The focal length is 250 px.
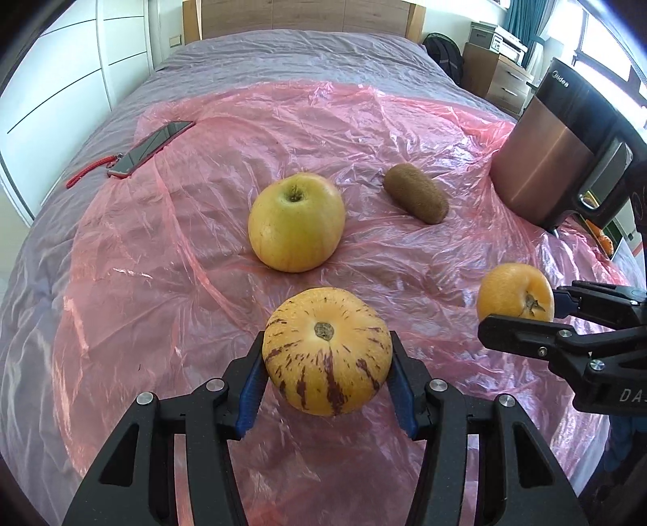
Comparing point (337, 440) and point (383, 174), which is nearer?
point (337, 440)

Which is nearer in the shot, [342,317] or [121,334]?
[342,317]

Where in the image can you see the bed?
(283, 52)

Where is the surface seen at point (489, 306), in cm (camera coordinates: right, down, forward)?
(8.6, 1.7, 11.0)

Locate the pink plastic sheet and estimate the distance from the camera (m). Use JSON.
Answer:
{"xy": [202, 250], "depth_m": 0.173}

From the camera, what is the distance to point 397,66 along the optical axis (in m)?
0.71

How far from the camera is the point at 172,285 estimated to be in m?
0.15

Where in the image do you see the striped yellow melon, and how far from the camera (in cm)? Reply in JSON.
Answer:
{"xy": [326, 351], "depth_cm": 8.2}

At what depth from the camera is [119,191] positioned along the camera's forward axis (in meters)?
0.20

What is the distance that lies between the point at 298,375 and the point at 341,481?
0.08 meters

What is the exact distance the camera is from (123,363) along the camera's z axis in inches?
4.62

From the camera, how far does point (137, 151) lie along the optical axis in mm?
274

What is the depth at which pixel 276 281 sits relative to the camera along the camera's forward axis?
169 millimetres

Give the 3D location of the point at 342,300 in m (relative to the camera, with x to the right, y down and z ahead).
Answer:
(0.007, 0.011, 0.098)

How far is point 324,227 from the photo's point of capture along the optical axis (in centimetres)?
16.0

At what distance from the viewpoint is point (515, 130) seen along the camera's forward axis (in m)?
0.22

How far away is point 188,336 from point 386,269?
0.14 m

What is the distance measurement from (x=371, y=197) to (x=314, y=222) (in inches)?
3.24

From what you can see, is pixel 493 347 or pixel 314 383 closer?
pixel 314 383

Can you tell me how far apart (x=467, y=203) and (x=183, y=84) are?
0.76m
